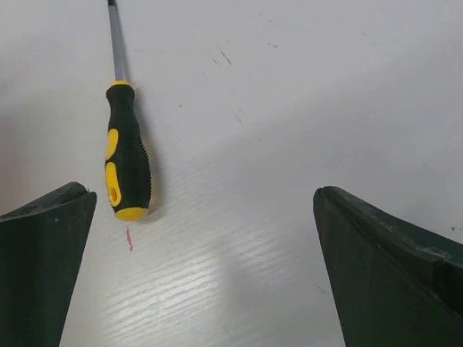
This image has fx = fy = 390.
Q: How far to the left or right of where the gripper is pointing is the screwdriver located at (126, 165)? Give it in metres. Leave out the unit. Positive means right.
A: -0.049
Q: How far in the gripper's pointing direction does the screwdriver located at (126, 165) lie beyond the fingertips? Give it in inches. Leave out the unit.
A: 2.6
